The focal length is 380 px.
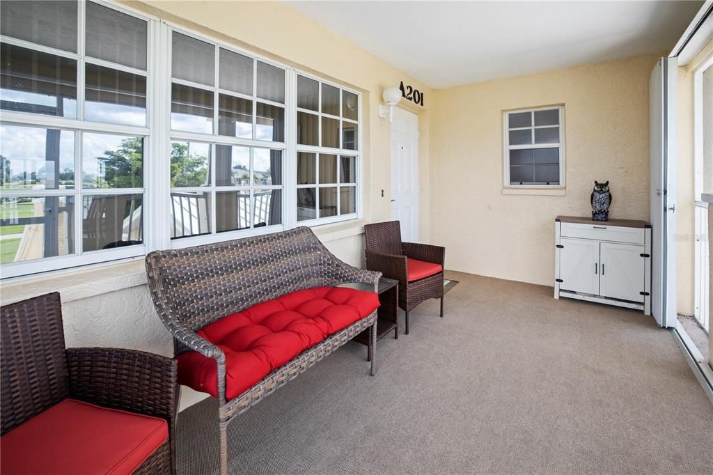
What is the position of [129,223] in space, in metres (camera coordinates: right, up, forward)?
(-1.28, 0.08, 2.13)

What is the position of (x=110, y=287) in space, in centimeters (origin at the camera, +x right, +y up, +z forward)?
(-121, -25, 187)

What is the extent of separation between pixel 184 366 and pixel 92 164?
114 centimetres

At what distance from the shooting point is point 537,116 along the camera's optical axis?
486 centimetres

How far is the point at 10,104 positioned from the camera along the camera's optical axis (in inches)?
65.3

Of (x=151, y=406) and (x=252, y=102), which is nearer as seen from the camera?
(x=151, y=406)

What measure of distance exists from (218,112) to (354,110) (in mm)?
1776

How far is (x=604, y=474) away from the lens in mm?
1719

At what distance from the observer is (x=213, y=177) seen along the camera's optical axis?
8.49ft

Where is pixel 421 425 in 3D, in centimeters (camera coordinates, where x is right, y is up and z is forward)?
(36, -104, 209)

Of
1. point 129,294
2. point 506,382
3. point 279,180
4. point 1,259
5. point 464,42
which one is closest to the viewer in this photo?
point 1,259

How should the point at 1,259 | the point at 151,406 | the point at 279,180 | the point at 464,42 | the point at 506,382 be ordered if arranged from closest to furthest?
the point at 151,406 → the point at 1,259 → the point at 506,382 → the point at 279,180 → the point at 464,42

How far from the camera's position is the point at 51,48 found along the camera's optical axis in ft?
5.82

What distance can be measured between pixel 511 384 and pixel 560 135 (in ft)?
11.4

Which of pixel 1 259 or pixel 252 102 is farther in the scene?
pixel 252 102

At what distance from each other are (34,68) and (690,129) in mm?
5002

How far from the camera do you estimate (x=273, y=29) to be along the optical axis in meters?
2.82

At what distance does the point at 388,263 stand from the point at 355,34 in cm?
215

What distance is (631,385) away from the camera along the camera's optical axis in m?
2.47

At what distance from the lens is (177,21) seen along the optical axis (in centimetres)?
224

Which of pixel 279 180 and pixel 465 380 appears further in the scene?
pixel 279 180

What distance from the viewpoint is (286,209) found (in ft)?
10.4

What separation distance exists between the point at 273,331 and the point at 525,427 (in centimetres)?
147
